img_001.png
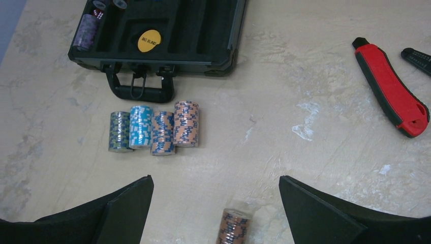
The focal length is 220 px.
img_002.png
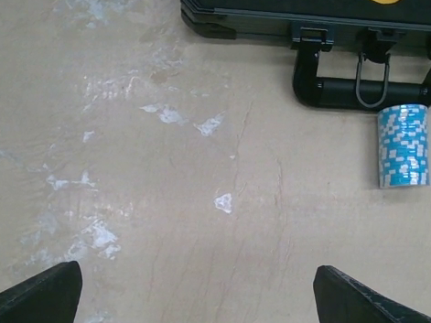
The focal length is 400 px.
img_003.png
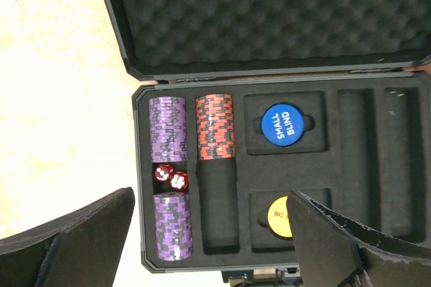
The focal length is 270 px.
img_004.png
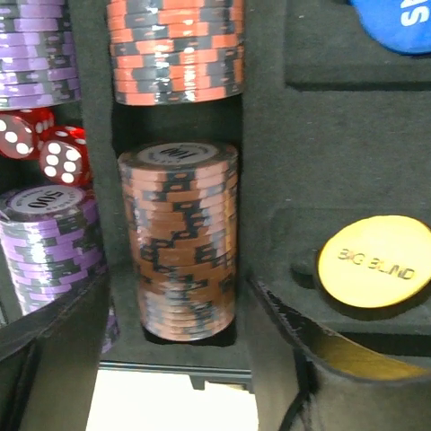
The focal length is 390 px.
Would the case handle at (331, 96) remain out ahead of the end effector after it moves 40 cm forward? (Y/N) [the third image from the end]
N.

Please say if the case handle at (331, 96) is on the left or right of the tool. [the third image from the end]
Right.

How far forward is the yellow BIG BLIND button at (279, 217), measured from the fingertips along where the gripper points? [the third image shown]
~6.8 cm.

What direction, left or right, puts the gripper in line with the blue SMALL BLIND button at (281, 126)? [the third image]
Right.

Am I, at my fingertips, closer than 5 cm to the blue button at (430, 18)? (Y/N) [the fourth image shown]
N.

